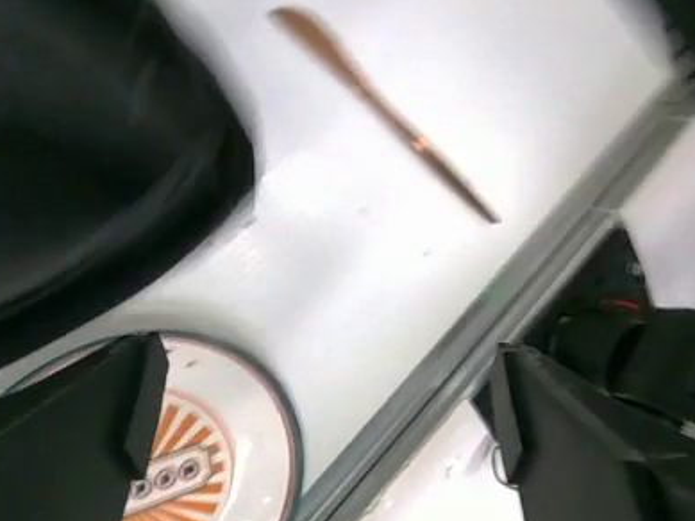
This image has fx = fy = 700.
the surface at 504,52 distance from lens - 468 millimeters
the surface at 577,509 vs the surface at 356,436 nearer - the surface at 577,509
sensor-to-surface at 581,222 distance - 544 millimeters
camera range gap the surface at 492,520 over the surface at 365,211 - 121 millimeters
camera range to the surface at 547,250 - 530 millimeters
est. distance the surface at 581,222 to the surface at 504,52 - 153 millimeters
